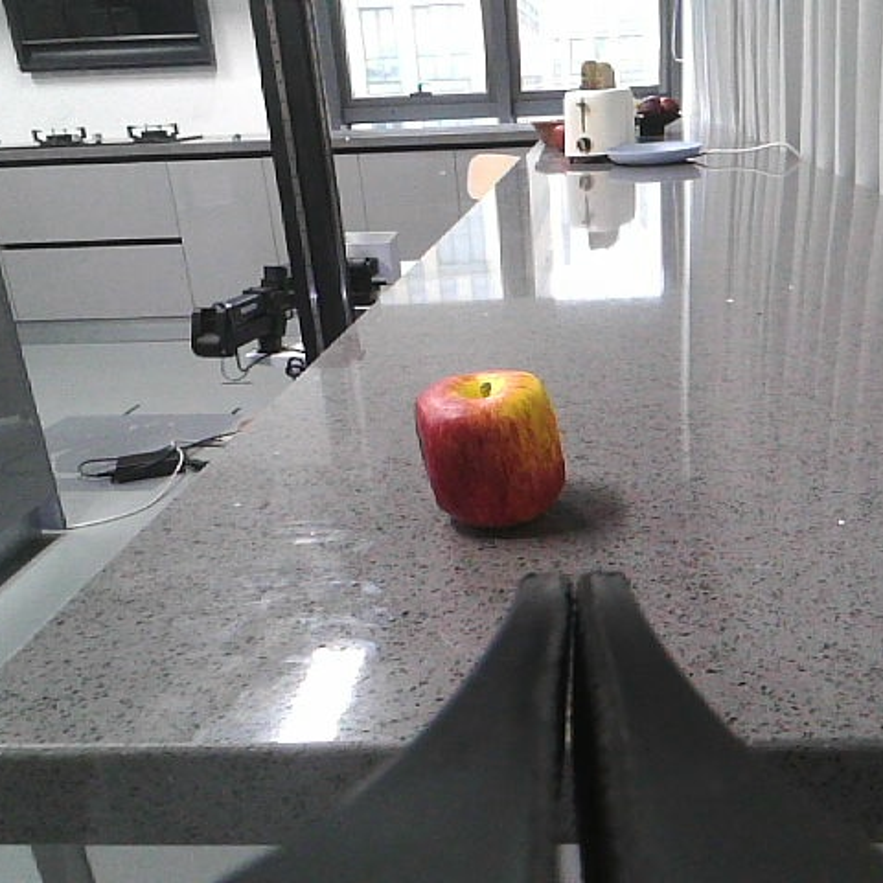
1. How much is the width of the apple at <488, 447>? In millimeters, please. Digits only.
64
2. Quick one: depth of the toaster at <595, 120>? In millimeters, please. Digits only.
2207
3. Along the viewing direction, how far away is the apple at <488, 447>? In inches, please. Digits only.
15.8
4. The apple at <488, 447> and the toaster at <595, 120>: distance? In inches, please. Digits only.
76.7
